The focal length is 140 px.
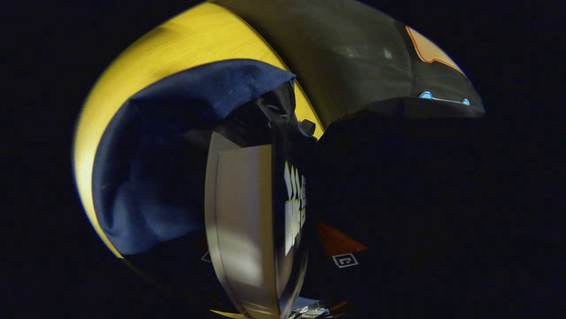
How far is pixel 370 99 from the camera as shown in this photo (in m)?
0.304

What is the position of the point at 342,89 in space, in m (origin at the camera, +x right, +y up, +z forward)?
(0.157, 0.218, 0.309)

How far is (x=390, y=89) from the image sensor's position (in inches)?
9.56

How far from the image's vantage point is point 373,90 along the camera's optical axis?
0.269 meters

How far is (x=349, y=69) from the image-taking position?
0.236 metres

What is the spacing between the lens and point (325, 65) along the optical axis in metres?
0.250

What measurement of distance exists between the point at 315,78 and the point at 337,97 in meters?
0.090

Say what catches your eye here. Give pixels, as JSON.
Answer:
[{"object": "book", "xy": [247, 212]}, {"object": "yellow table", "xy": [146, 58]}, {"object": "blue schoolbag", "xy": [177, 146]}]

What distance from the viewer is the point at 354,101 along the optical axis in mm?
333

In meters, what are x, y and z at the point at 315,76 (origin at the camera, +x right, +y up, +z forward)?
(0.083, 0.249, 0.296)

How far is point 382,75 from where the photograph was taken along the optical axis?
214 mm

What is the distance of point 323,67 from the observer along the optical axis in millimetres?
258
